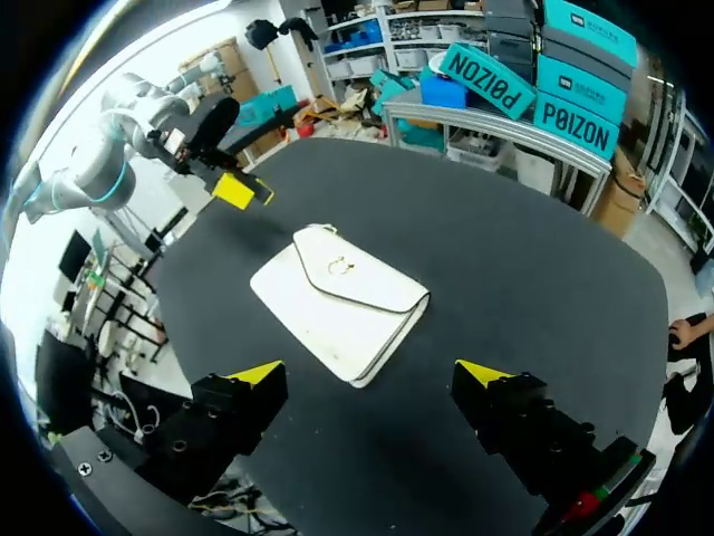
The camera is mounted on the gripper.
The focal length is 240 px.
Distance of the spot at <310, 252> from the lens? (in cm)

29.4 cm.

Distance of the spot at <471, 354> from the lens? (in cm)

25.1 cm.

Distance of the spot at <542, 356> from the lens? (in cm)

22.4 cm.

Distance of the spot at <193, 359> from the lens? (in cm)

31.9 cm.

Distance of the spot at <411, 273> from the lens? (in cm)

33.0 cm.

